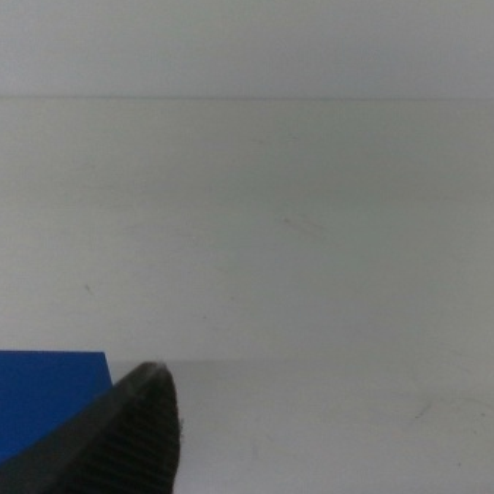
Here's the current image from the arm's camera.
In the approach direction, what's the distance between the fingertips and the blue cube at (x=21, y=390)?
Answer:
4.4 inches
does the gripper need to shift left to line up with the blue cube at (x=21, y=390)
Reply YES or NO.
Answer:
YES
